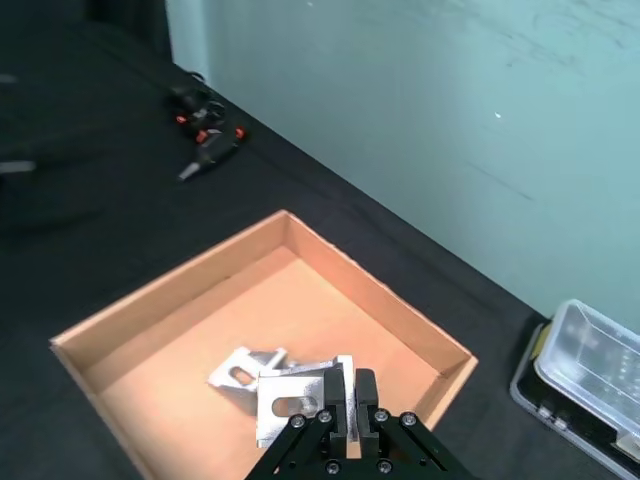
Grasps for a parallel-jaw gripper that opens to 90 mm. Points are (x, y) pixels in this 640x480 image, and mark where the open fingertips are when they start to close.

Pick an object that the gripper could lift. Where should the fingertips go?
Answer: [[177, 133], [238, 113]]

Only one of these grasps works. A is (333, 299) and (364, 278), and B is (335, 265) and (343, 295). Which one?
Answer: A

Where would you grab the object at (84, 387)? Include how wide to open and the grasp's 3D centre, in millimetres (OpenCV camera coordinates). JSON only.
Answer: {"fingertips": [[56, 418], [124, 383]], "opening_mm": 40, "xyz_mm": [-144, 101, 247]}

